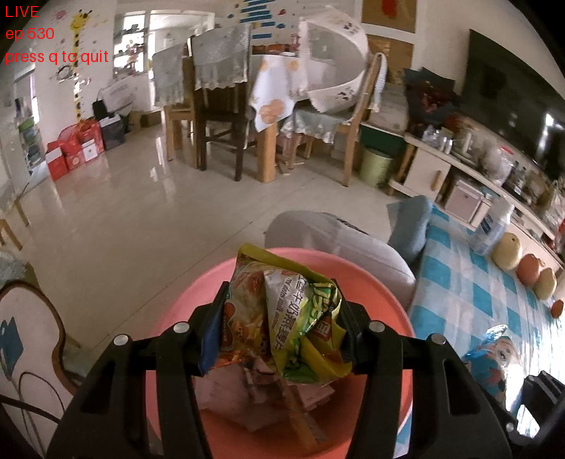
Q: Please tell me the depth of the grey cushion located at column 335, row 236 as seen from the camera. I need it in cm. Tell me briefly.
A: Approximately 29.9 cm.
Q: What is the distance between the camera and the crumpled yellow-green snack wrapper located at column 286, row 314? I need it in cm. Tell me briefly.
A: 8.3 cm from the camera.
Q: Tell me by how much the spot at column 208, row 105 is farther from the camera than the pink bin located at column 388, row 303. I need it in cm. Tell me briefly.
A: 98.3 cm behind.
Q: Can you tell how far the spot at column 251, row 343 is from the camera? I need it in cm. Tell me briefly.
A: Somewhere near 8.5 cm.
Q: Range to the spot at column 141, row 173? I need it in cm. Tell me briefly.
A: Roughly 140.3 cm from the viewpoint.
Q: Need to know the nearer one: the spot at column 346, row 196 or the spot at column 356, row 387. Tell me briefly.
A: The nearer one is the spot at column 356, row 387.
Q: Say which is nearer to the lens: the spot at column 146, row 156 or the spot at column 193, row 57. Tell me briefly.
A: The closer one is the spot at column 193, row 57.
